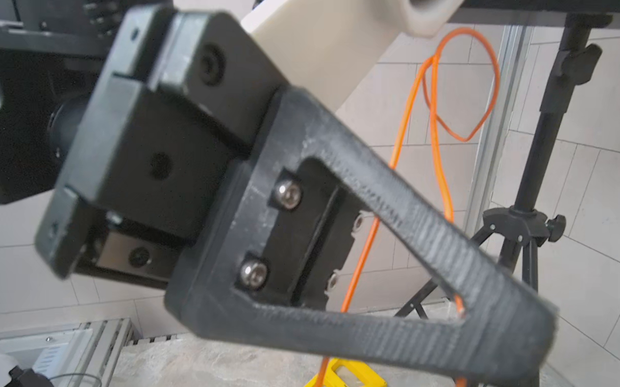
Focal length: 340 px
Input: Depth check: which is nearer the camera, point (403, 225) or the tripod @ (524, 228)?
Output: point (403, 225)
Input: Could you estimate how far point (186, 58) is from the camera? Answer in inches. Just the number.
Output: 3.4
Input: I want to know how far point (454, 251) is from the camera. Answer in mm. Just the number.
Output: 75
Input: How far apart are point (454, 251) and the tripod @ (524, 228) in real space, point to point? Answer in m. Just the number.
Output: 0.345
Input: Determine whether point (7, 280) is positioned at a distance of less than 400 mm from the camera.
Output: no
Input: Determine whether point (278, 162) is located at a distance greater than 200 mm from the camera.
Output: no
